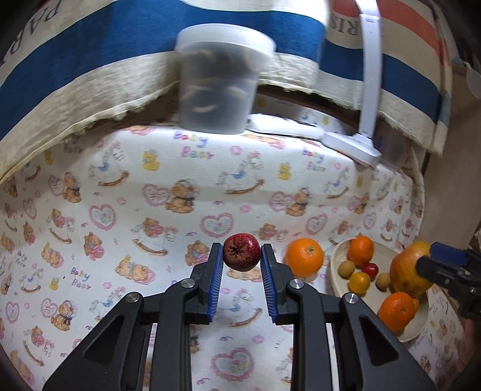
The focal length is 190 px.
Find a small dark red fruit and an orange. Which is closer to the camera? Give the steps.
Small dark red fruit: pixel (241, 251), depth ≈ 11.4 cm
Orange: pixel (304, 255), depth ≈ 19.7 cm
Compare the depths: 11.4 < 19.7
Closer to the camera: small dark red fruit
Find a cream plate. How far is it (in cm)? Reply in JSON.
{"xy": [383, 255], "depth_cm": 23.9}
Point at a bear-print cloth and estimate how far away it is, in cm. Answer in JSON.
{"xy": [99, 227], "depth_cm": 16.4}
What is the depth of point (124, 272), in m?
0.167
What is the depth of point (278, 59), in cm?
17.2
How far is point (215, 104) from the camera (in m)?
0.155
